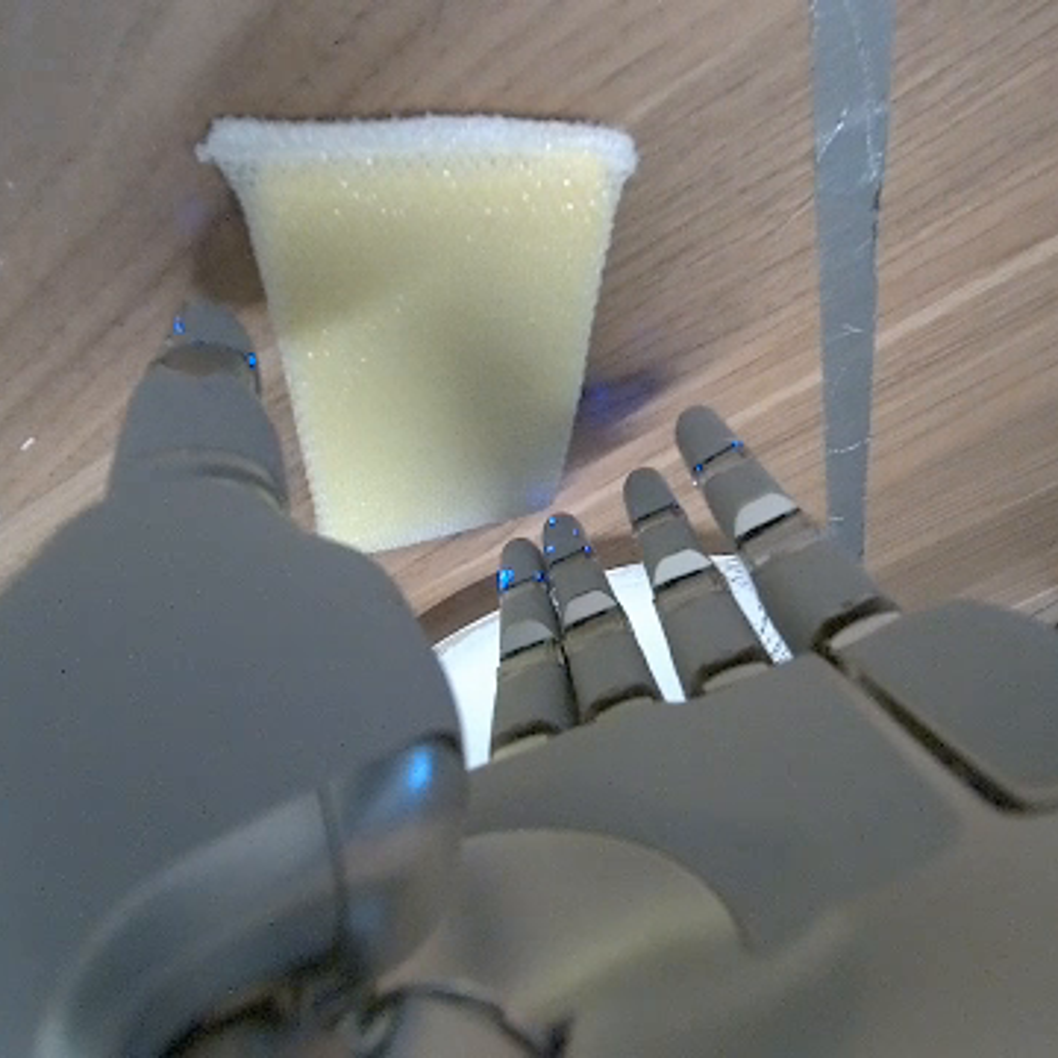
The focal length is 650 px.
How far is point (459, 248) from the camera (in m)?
0.14
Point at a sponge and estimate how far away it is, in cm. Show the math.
Position in the image: (424, 330)
Edges: (416, 119), (423, 542)
Apparent span = √((423 − 416)² + (542 − 119)²) = 423 px
Actual span ≈ 10.7 cm
Depth = focal length × actual span / apparent span = 650 × 10.7 / 423 = 16.4 cm
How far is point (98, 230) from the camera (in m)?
0.13
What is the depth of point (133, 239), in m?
0.13
